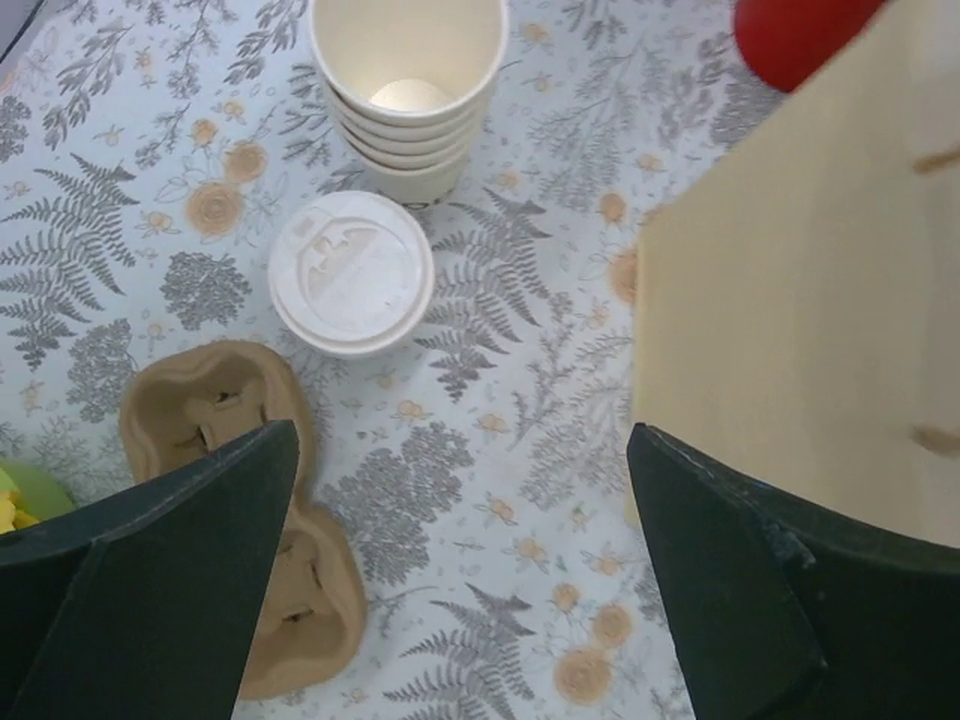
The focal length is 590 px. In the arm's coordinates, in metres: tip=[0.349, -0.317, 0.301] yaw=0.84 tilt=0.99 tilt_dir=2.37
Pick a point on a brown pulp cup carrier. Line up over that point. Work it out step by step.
Brown pulp cup carrier: at (204, 396)
Going straight down, the gripper lands at: (441, 431)
Offset right in the image ≈ -0.156 m
Offset up in the image ≈ 0.021 m
Image right, in the arm's axes = (cos(yaw), sin(yaw)) = (cos(0.84), sin(0.84)) = (0.667, 0.745)
Image up, in the arm's axes = (-sin(yaw), cos(yaw)) = (-0.745, 0.667)
Move = offset right × image right + offset up × image up = -0.156 × (0.667, 0.745) + 0.021 × (-0.745, 0.667) = (-0.120, -0.102) m
Goal = tip + move = (0.349, -0.317) + (-0.120, -0.102) = (0.229, -0.419) m
Distance to move = √((-0.120)² + (-0.102)²) = 0.157 m
Lined up to begin with (within 0.02 m)? 0.157 ≥ 0.02, so no
